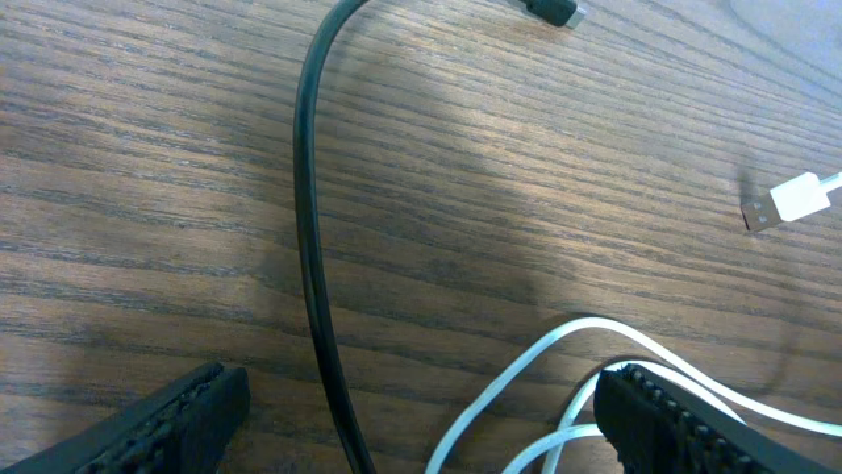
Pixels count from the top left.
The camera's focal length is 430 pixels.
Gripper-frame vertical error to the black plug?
Nudge it 76 mm up.

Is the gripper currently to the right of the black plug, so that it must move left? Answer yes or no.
No

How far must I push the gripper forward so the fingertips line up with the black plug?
Approx. 130 mm.

